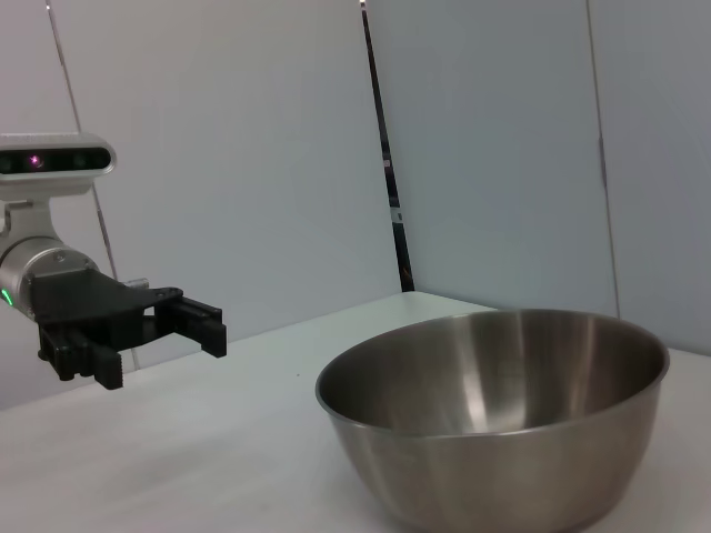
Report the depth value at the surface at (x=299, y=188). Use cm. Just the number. 94.6
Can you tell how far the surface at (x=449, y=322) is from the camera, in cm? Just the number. 55.3
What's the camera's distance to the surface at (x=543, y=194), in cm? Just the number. 74.8
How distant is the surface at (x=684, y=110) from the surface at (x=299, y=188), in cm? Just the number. 52.1
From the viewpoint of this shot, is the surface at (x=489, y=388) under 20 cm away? Nope
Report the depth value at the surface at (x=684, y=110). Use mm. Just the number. 568
